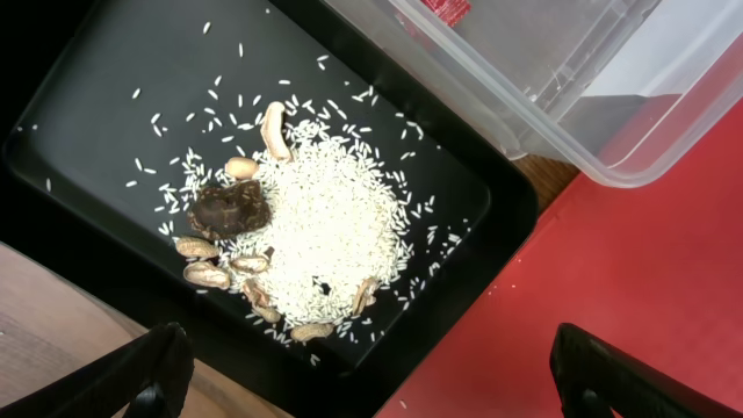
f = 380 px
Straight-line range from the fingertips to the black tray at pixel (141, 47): 20.6 cm.
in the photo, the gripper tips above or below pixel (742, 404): Above.
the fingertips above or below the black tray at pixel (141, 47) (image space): Below.
